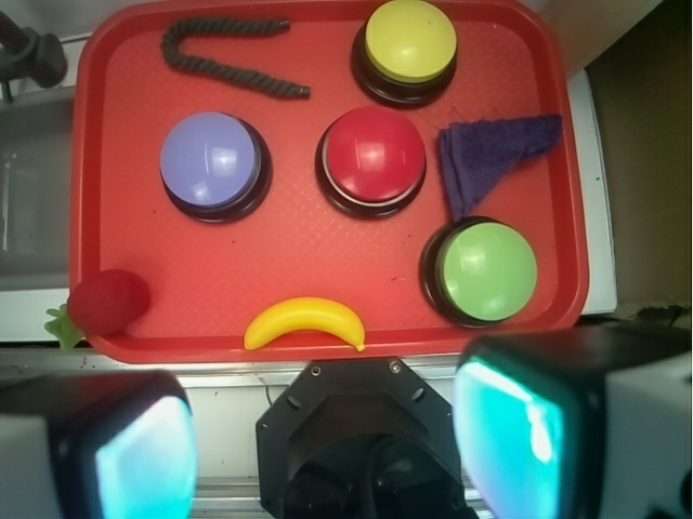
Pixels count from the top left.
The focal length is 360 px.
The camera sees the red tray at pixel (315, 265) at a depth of 11 inches.
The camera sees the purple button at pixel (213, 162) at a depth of 10 inches.
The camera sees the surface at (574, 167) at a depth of 11 inches.
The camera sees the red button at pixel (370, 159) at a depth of 10 inches.
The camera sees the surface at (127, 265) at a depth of 11 inches.
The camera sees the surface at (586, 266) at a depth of 11 inches.
